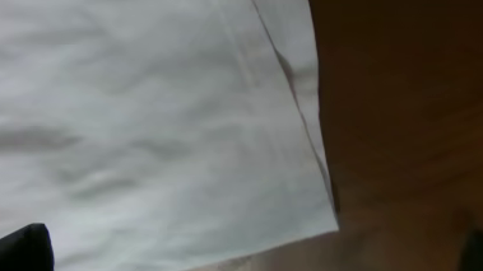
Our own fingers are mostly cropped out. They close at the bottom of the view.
| the white cloth at (75, 41) approach depth from the fingertips | 14.1 cm |
| the white cloth at (75, 41) sideways correction | Left by 9.6 cm |
| EE-frame vertical error the white cloth at (75, 41) | Up by 1.3 cm |
